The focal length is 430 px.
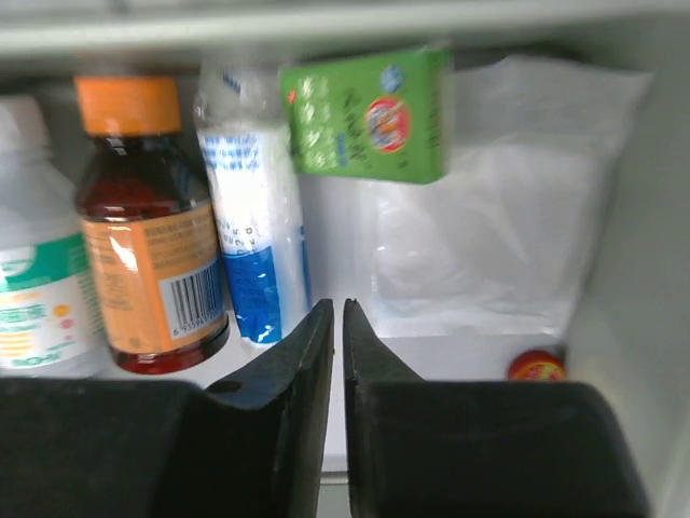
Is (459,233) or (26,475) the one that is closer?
(26,475)

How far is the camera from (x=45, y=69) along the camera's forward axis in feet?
0.40

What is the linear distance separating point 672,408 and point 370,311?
0.10 meters

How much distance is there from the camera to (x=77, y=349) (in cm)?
15.3

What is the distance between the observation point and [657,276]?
130 mm

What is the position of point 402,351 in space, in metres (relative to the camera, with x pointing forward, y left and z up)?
(0.195, -0.023, -0.043)

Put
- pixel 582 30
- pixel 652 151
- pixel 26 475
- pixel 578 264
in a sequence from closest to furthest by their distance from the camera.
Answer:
pixel 26 475 → pixel 582 30 → pixel 652 151 → pixel 578 264

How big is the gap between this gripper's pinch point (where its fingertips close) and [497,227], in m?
0.06

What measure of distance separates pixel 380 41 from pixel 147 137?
0.252 feet

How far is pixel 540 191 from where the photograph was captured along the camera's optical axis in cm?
14.5

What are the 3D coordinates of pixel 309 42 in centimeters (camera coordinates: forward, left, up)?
(9.8, 1.0, 5.0)

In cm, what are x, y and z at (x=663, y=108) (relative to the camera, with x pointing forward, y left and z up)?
(12.2, -9.0, 4.3)

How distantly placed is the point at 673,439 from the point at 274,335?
13.2cm

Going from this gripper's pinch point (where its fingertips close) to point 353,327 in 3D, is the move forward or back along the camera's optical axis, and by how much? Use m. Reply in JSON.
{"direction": "back", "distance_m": 0.037}

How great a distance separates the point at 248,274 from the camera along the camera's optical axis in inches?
5.81

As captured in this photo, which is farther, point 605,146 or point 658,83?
point 605,146

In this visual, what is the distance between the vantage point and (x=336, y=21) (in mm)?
83

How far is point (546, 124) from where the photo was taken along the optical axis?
5.62 inches

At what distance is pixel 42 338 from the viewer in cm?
14.5

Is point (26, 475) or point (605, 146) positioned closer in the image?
point (26, 475)

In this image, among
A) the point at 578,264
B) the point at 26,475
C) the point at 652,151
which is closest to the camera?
the point at 26,475

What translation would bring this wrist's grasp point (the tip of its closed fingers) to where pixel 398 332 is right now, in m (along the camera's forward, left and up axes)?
(0.034, -0.025, -0.014)

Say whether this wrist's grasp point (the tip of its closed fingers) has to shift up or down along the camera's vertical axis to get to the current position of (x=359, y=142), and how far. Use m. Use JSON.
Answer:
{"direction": "up", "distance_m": 0.052}

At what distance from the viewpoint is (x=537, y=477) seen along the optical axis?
0.095ft

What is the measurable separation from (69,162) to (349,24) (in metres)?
0.13

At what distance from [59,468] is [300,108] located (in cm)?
12.3

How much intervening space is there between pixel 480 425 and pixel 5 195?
0.519 ft
